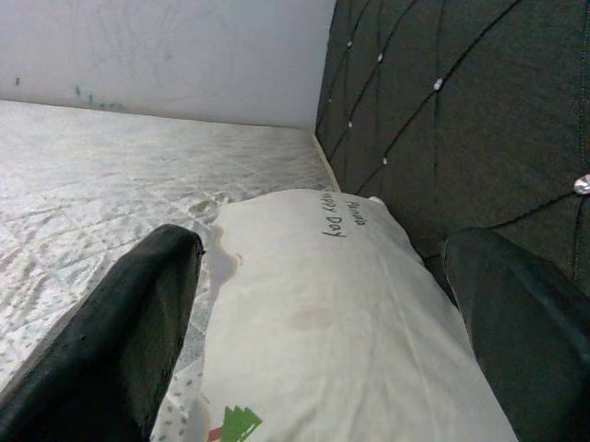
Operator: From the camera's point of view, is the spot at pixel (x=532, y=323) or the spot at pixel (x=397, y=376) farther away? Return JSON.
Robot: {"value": "spot at pixel (x=397, y=376)"}
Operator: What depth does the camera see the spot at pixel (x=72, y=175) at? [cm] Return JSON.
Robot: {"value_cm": 88.0}
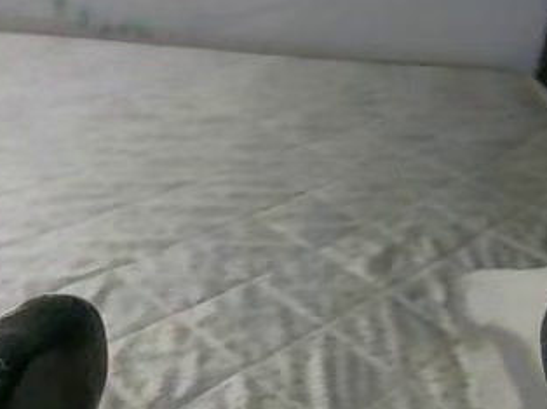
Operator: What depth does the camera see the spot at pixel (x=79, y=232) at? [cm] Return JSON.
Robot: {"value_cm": 74.2}
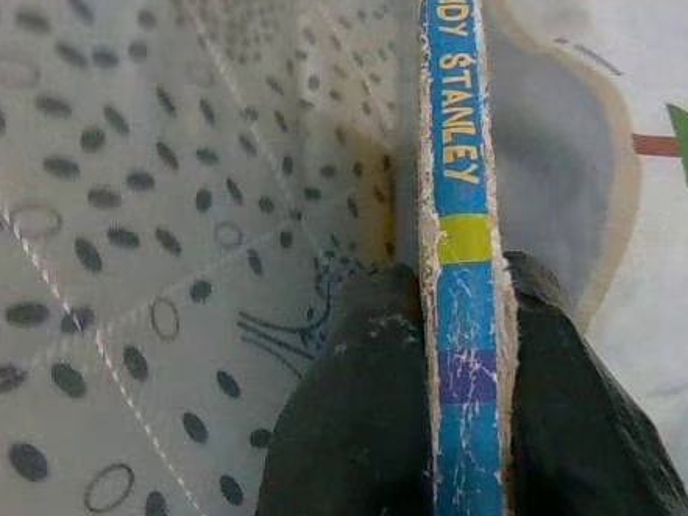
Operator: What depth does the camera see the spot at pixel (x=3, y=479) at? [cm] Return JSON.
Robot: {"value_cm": 11.3}
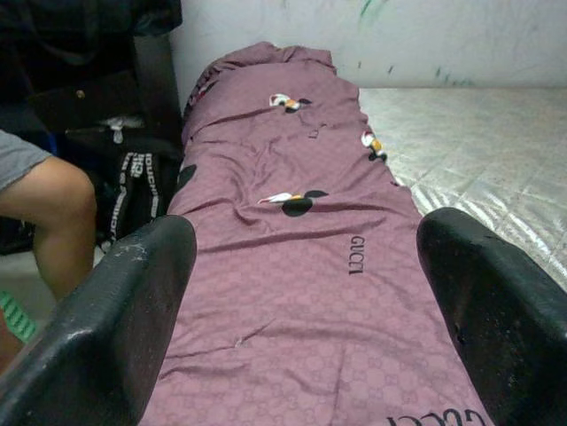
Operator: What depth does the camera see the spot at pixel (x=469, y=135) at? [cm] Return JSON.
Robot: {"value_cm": 100.7}
